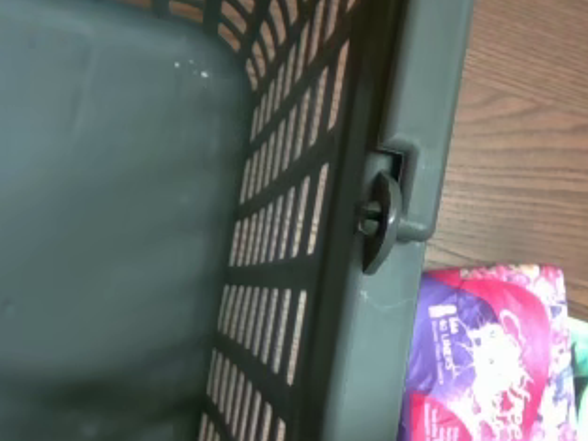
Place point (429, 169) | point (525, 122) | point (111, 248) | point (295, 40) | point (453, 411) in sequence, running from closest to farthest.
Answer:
1. point (429, 169)
2. point (295, 40)
3. point (453, 411)
4. point (111, 248)
5. point (525, 122)

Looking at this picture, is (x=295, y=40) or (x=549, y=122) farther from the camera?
(x=549, y=122)

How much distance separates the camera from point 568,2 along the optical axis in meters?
0.454

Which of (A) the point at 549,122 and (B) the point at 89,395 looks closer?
(B) the point at 89,395

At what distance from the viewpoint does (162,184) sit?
1.280 feet

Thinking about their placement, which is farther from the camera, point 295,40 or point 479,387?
point 479,387

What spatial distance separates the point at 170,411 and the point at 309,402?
0.258 metres

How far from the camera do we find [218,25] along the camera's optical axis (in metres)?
0.380

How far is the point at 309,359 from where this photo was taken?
149mm

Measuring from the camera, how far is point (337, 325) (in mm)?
135

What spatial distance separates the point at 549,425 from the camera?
0.353 metres

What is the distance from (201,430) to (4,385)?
0.117 m

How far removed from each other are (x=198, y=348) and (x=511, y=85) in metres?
0.288

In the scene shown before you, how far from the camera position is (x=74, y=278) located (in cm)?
37.8

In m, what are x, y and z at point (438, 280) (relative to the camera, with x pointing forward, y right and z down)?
(0.377, 0.091, 0.038)

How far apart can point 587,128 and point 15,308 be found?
409 mm

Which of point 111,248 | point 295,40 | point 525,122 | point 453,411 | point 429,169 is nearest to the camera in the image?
point 429,169

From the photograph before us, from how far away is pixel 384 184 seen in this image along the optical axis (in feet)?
0.430

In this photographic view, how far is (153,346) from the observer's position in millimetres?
379

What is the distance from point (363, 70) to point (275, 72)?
171mm

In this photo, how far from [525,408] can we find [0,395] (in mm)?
311

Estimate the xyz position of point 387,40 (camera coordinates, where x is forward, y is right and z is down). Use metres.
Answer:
(0.138, 0.021, -0.040)

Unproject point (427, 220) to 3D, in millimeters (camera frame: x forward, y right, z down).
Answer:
(132, 29, 0)
